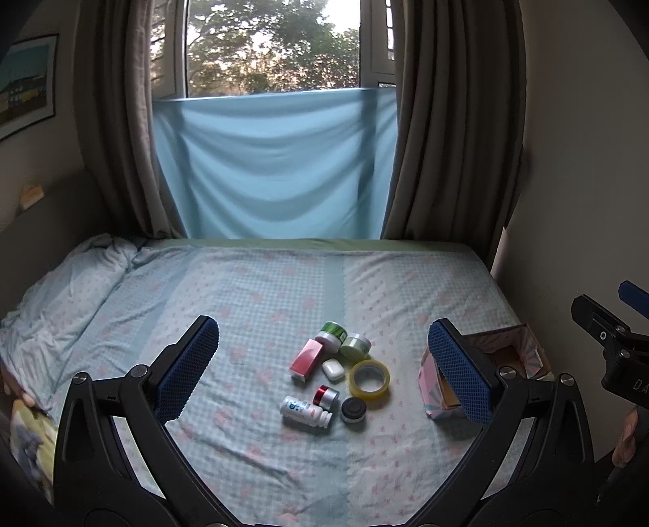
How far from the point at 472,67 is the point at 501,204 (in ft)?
1.943

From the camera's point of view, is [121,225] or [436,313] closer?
[436,313]

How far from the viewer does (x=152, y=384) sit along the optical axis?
62 millimetres

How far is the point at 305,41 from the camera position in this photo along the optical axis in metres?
0.826

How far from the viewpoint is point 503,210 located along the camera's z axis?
863mm

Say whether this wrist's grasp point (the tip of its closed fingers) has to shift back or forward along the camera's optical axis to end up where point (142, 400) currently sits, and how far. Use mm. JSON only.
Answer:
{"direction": "back", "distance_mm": 79}

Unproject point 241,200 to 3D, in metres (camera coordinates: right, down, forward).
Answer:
(-0.423, -0.245, 1.211)

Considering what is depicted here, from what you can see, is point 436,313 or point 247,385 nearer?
point 247,385

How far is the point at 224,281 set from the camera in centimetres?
83.5

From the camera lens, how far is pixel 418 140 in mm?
825

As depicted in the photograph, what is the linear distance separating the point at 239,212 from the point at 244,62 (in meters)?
0.771

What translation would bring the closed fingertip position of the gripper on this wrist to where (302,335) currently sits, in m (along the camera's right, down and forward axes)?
(-0.061, 0.205, 0.527)

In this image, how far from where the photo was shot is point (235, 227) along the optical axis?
129.4cm

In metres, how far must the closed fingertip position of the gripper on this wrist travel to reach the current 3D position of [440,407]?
0.464

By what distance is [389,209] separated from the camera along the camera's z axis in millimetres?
1031

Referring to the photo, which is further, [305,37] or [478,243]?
[478,243]

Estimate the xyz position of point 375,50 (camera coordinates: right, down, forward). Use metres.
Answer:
(0.220, -0.853, 0.812)

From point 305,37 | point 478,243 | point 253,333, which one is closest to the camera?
point 253,333

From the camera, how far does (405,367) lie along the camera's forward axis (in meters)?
0.558

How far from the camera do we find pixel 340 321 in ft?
2.290

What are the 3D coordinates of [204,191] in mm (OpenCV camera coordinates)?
(-634, -300, 1186)

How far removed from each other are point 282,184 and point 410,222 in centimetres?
61.8

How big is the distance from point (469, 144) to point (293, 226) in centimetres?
92.2

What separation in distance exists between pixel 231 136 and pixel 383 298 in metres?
0.968

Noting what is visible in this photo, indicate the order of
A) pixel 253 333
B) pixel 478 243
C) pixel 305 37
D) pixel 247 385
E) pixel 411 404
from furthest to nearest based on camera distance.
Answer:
pixel 478 243, pixel 305 37, pixel 253 333, pixel 247 385, pixel 411 404

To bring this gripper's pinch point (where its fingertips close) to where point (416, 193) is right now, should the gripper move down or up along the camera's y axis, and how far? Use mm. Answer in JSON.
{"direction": "up", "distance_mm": 258}

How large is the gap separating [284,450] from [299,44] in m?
1.404
